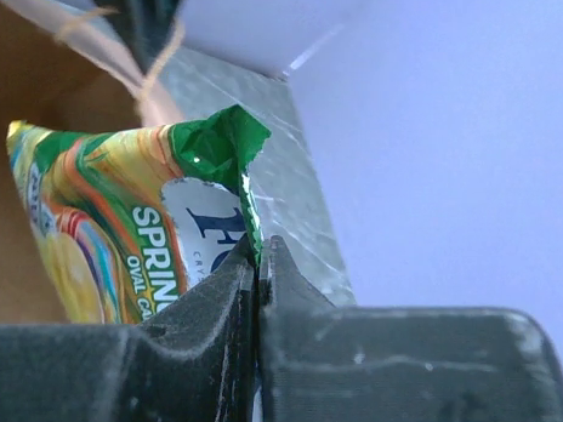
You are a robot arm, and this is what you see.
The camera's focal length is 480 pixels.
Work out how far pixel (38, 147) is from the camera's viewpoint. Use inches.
I'd estimate 7.3 inches.
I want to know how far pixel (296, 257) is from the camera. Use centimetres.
Looks like 78.8 centimetres.
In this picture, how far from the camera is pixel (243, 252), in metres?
Estimated at 0.124 metres.
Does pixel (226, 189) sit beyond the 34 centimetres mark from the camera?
nope
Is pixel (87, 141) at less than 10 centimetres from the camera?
nope
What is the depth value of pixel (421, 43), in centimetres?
Looks like 79.7 centimetres.
